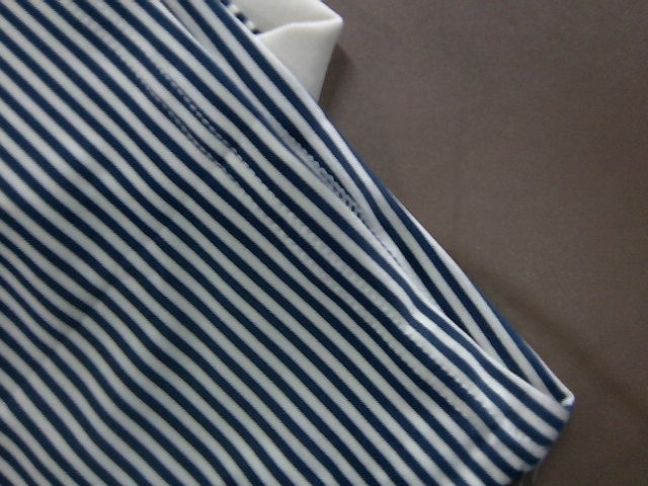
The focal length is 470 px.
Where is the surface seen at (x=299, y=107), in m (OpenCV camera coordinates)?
(-0.008, -0.040, 0.139)

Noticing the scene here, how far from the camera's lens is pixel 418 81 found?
14.8cm

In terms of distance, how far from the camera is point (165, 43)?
0.142 metres

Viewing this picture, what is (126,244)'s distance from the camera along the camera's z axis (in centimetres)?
14.2

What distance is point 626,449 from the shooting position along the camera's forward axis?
0.142 meters

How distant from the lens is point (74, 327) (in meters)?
0.143

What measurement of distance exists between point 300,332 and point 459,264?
5.3 cm

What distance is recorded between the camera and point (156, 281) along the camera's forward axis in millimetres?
142

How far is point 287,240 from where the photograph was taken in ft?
0.463

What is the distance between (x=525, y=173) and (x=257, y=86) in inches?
3.43

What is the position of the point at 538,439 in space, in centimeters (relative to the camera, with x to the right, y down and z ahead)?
(6.2, 5.8, 13.6)

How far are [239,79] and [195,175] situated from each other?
0.032 metres

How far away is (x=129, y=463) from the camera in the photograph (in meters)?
0.139

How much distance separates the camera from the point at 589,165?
0.481 feet

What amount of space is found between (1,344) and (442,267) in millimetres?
138

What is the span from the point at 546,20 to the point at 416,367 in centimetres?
11.6

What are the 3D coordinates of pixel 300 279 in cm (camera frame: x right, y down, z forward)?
(-0.8, 1.2, 14.2)

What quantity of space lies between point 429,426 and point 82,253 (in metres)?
0.116
